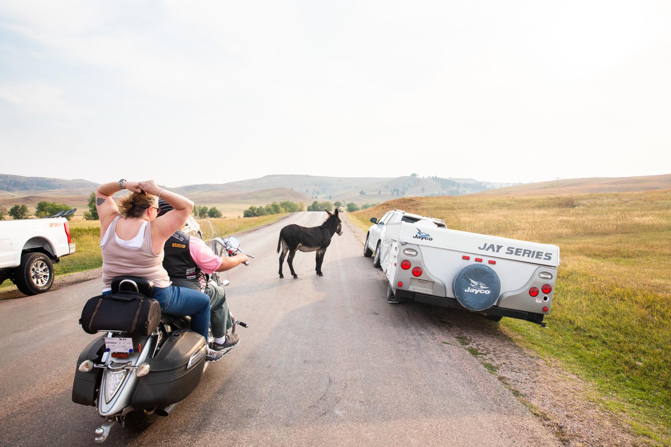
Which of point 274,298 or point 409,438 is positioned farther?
point 274,298

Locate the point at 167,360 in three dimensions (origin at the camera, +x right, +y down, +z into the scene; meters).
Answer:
(-1.42, 1.16, 2.82)

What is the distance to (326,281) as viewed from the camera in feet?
29.4

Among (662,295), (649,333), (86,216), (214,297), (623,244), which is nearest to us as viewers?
(214,297)

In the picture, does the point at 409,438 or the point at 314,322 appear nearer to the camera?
the point at 409,438

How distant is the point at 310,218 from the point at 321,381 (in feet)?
121

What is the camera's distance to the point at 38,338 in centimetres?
490

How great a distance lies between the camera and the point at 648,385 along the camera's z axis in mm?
4434

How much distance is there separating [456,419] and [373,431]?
90 cm

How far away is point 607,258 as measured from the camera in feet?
41.8

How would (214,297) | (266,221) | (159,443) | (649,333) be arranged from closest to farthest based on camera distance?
(159,443)
(214,297)
(649,333)
(266,221)

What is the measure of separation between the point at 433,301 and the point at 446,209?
130 feet

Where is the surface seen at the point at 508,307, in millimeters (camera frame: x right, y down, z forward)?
(2948, 1433, 5691)

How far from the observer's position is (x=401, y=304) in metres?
7.31

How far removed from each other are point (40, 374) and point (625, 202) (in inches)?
1770

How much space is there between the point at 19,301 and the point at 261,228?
68.2 feet

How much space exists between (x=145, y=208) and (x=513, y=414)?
4107 millimetres

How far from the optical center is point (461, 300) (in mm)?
5680

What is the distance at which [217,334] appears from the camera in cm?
388

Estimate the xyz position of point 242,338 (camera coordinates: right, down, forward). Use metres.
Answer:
(-1.42, 1.75, 5.10)

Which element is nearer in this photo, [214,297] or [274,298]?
[214,297]

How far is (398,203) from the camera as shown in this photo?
5488cm

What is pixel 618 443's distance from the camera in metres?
3.17
